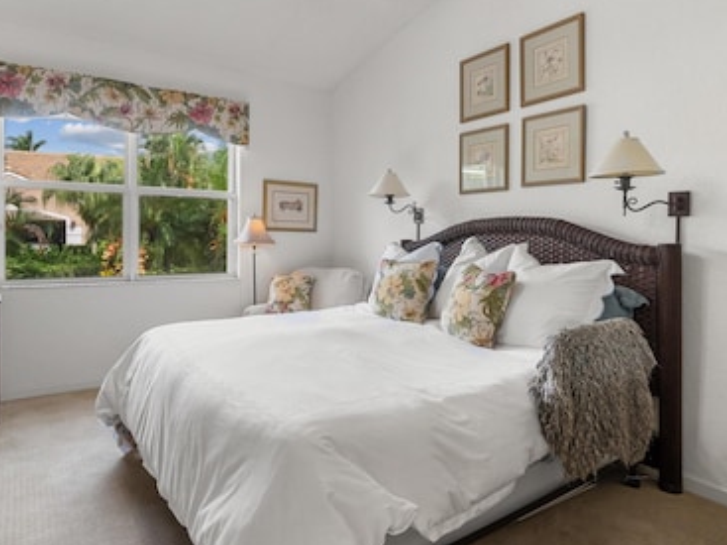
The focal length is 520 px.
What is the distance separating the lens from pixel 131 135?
12.7 ft

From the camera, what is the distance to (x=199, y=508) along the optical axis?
1606 millimetres

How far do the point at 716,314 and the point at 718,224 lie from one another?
0.39 metres

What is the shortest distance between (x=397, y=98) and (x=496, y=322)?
2.20 meters

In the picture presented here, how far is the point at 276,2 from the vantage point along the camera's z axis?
11.1 ft

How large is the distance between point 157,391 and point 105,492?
2.22ft

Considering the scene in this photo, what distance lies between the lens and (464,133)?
11.1 feet

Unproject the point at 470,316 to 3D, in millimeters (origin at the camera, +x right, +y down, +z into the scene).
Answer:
(497, 189, 2461)

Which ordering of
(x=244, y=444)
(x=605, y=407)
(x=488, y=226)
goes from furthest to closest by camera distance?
(x=488, y=226) > (x=605, y=407) > (x=244, y=444)

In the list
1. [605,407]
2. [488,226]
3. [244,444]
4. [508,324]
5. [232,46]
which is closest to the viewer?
[244,444]

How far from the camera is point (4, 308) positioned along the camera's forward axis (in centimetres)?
348

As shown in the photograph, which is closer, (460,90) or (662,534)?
(662,534)

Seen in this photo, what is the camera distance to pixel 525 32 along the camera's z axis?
2.93 m

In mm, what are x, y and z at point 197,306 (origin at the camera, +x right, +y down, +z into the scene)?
(-1312, 242, 4182)

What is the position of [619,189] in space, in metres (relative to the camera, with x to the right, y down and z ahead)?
(1.25, -0.42, 2.53)

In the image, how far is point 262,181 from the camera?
438 cm

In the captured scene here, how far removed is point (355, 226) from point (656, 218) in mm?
2537

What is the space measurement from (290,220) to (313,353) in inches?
102

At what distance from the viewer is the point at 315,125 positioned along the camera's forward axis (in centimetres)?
464

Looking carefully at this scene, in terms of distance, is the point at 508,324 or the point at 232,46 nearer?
the point at 508,324

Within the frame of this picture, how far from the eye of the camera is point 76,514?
7.33ft

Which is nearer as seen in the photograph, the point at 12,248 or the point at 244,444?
the point at 244,444

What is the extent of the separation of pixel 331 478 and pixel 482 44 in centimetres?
282
